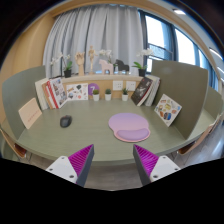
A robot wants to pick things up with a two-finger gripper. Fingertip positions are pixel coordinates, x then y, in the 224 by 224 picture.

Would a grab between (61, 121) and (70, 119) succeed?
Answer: No

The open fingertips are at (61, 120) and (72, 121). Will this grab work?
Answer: Yes

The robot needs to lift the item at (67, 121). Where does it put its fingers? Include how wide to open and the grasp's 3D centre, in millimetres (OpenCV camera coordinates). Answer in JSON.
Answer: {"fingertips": [[59, 122], [71, 123]], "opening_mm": 89, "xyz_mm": [-275, 67, 459]}

